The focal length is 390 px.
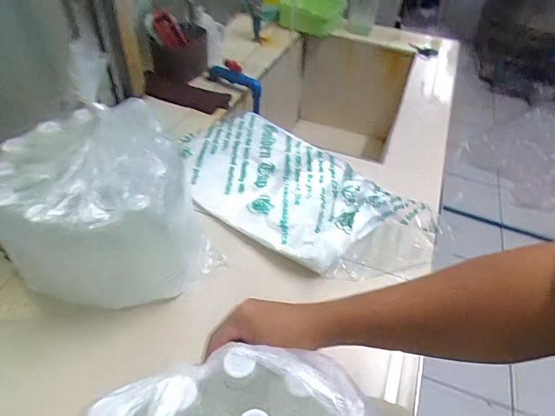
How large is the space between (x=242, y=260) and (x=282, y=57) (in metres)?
0.825

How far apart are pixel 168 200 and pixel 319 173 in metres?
0.327

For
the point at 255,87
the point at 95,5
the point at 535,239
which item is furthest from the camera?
the point at 535,239

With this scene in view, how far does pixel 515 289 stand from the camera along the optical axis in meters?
0.347

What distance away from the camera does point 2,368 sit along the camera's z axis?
54.6 cm

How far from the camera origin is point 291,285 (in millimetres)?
606

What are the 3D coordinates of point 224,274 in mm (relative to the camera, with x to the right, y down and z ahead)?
(-82, 105, 611)

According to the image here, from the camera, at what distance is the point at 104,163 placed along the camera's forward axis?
475 mm

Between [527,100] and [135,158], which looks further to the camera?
[527,100]

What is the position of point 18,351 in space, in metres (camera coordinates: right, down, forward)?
(-0.372, 0.206, 0.559)

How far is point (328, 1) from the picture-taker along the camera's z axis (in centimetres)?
119.4

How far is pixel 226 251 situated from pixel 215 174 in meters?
0.178

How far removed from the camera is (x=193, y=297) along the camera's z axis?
0.599 metres

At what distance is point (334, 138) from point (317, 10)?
499 millimetres

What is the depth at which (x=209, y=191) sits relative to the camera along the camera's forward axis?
0.709 m

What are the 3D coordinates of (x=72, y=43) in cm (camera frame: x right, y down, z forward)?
(-39.1, -31.4, 75.8)

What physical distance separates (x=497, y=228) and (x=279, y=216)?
139.5 cm

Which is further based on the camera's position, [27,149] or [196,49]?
[196,49]

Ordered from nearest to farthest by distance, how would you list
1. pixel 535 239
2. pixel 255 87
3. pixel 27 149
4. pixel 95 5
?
pixel 27 149
pixel 95 5
pixel 255 87
pixel 535 239

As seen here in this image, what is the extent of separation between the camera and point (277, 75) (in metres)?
1.284

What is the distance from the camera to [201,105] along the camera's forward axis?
0.951 meters

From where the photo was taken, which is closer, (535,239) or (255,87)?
(255,87)

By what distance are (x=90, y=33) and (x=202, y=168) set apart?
35.2 cm
